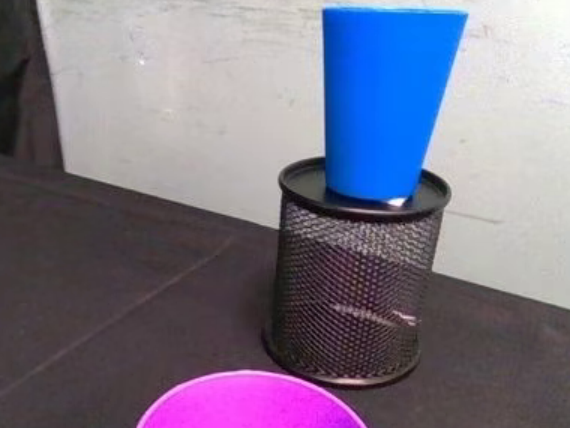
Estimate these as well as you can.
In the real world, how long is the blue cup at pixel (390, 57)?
8.5 centimeters.

